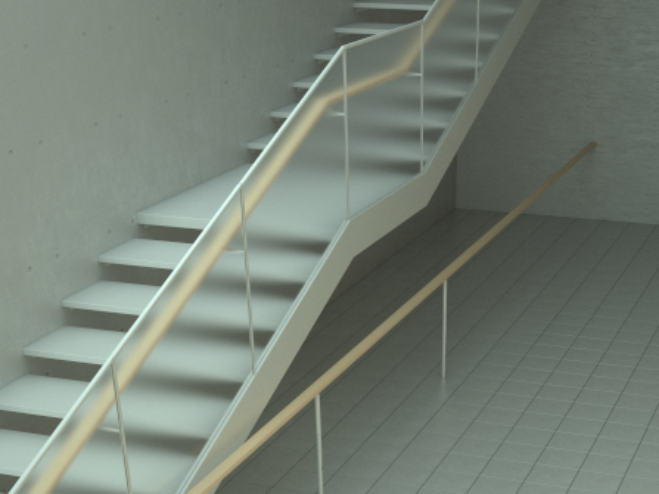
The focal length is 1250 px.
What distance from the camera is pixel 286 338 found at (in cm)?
783

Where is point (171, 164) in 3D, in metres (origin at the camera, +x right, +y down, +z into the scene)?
(-1.11, -0.53, 9.73)

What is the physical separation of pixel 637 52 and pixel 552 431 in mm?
6931

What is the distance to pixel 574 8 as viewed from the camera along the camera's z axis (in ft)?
50.7

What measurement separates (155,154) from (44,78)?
4.47 feet

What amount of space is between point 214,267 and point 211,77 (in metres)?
3.57

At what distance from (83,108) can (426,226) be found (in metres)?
7.31

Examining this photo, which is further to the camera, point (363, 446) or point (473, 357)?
point (473, 357)

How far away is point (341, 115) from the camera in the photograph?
8.50 metres

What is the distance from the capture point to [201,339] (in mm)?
6826

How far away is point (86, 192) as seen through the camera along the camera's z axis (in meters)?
8.69

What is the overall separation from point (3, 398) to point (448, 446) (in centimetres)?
326

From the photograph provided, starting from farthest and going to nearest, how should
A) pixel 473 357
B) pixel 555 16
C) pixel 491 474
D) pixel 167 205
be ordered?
1. pixel 555 16
2. pixel 473 357
3. pixel 167 205
4. pixel 491 474

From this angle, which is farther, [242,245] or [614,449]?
[614,449]

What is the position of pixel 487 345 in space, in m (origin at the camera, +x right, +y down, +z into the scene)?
(1.39, 0.83, 11.44)

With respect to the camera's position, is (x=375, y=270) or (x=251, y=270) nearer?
(x=251, y=270)

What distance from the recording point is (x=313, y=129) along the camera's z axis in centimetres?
809

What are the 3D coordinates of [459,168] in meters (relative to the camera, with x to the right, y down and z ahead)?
(1.58, -0.89, 16.37)

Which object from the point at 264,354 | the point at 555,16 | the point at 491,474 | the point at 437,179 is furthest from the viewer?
the point at 555,16

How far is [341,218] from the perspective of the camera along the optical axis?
8600 millimetres

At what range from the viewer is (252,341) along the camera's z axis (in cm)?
741

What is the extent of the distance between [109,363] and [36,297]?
2344 millimetres

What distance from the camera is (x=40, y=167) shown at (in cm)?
822
